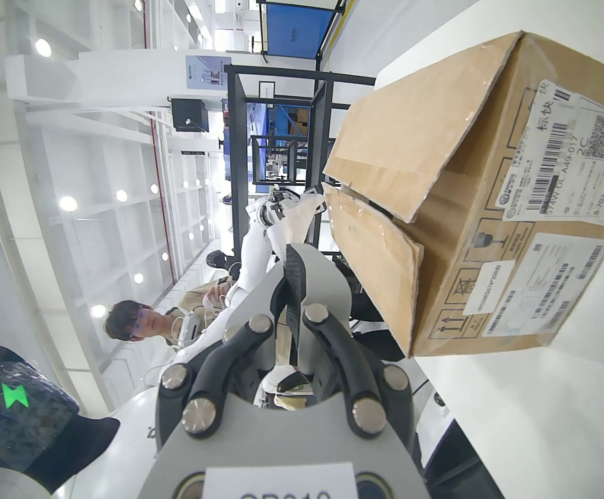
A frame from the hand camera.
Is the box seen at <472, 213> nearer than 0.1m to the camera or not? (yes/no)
no
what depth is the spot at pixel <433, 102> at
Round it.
0.15m
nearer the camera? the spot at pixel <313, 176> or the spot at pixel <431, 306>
the spot at pixel <431, 306>
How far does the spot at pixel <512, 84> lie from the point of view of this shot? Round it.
0.11m
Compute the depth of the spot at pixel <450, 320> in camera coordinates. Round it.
0.19m
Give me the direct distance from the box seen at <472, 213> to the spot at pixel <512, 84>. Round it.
0.08m
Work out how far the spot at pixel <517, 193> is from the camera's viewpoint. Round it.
0.14m
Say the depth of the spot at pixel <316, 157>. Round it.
0.98m
